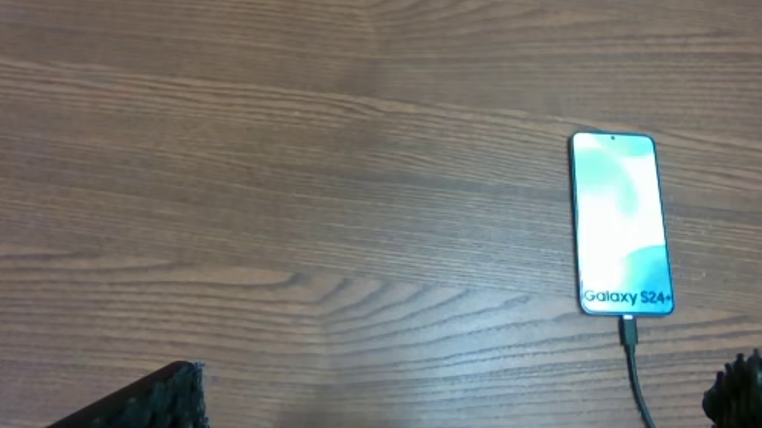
I'm aiming for the phone: left or right from here? -> right
The phone — how far ahead of the fingertips along the approach axis? (in cm) -> 28.6
